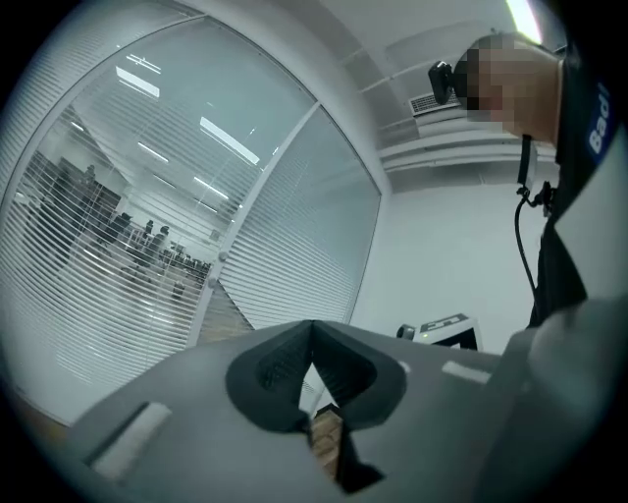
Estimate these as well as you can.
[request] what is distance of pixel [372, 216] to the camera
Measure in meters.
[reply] 1.187 m
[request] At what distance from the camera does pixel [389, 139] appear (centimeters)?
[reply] 140.5 cm
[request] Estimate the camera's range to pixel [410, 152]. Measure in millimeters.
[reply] 1155 mm
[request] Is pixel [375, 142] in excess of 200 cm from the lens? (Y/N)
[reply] N
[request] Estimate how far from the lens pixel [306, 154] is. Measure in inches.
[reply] 27.9 in
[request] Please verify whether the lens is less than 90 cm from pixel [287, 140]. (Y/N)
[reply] Y
